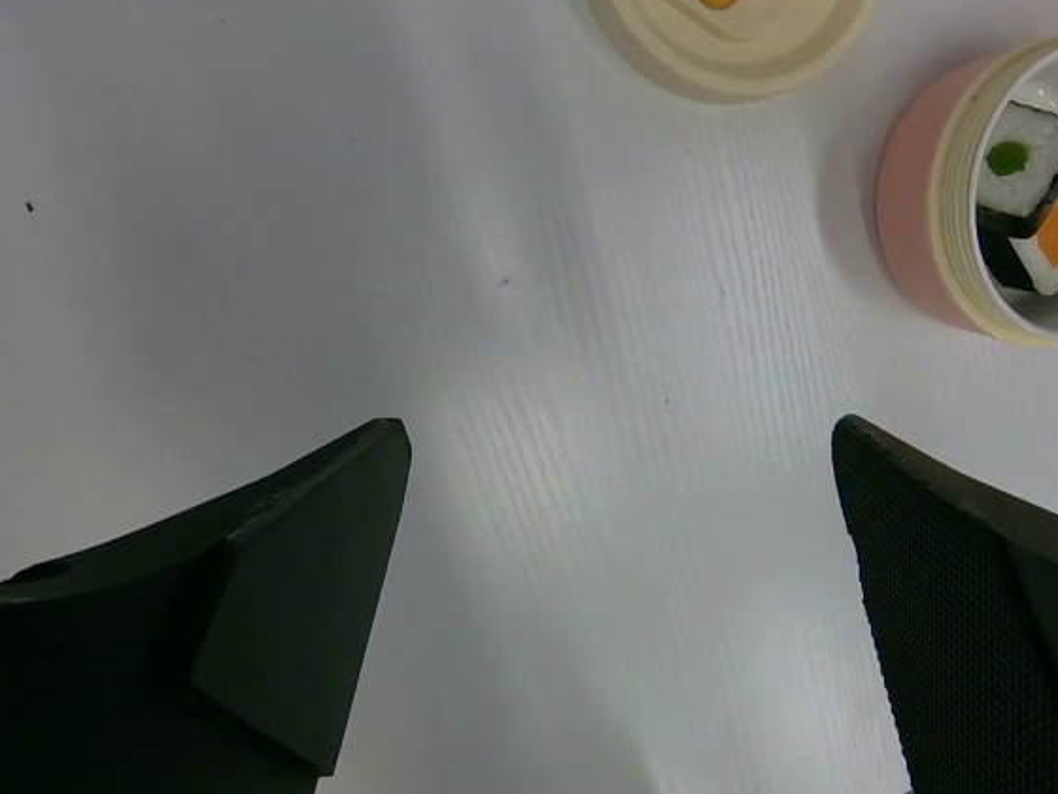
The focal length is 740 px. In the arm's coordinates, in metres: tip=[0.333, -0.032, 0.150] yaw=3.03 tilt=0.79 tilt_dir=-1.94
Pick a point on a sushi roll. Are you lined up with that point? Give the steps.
Sushi roll: pixel (1034, 155)
Going straight down, the gripper lands at: (528, 354)
Offset right in the picture: about 0.179 m
Offset up in the picture: about 0.072 m
Picture right, in the arm's axes = (cos(yaw), sin(yaw)) = (cos(3.03), sin(3.03)) = (-0.994, 0.111)
Picture up, in the arm's axes = (-sin(yaw), cos(yaw)) = (-0.111, -0.994)
Move = offset right * picture right + offset up * picture up = 0.179 * (-0.994, 0.111) + 0.072 * (-0.111, -0.994) = (-0.186, -0.052) m
Goal = tip + move = (0.333, -0.032) + (-0.186, -0.052) = (0.147, -0.084) m
Length of the move = sqrt((-0.186)^2 + (-0.052)^2) = 0.193 m
Lined up (within 0.02 m)? 0.193 >= 0.02, so no
